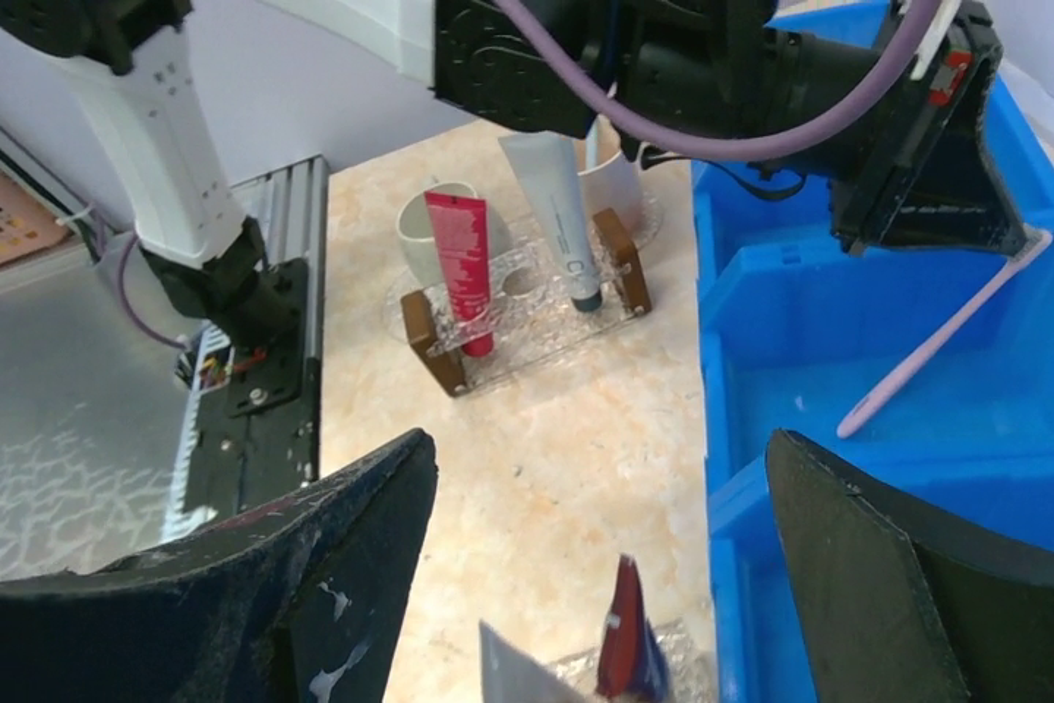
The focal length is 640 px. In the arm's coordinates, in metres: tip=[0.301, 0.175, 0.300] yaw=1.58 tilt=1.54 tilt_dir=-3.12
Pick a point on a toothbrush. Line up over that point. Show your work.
Toothbrush: pixel (898, 377)
Going straight down, the gripper lands at: (699, 687)
Offset right in the image ≈ 0.151 m
Offset up in the image ≈ 0.181 m
Image right, in the arm's axes = (cos(yaw), sin(yaw)) = (cos(1.58), sin(1.58)) = (-0.009, 1.000)
Image up, in the arm's axes = (-sin(yaw), cos(yaw)) = (-1.000, -0.009)
Move = offset right × image right + offset up × image up = 0.151 × (-0.009, 1.000) + 0.181 × (-1.000, -0.009) = (-0.182, 0.149) m
New position = tip + move = (0.301, 0.175) + (-0.182, 0.149) = (0.119, 0.324) m
Length of the move = √((-0.182)² + 0.149²) = 0.235 m
Already lined up (within 0.02 m)? 0.235 ≥ 0.02, so no
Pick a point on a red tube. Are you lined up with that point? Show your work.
Red tube: pixel (458, 213)
Going straight down, the gripper lands at: (699, 687)
Offset right in the image ≈ -0.137 m
Offset up in the image ≈ 0.278 m
Image right, in the arm's axes = (cos(yaw), sin(yaw)) = (cos(1.58), sin(1.58)) = (-0.009, 1.000)
Image up, in the arm's axes = (-sin(yaw), cos(yaw)) = (-1.000, -0.009)
Move = offset right × image right + offset up × image up = -0.137 × (-0.009, 1.000) + 0.278 × (-1.000, -0.009) = (-0.277, -0.140) m
New position = tip + move = (0.301, 0.175) + (-0.277, -0.140) = (0.024, 0.035) m
Length of the move = √((-0.277)² + (-0.140)²) = 0.310 m
Lined up (within 0.02 m)? 0.310 ≥ 0.02, so no
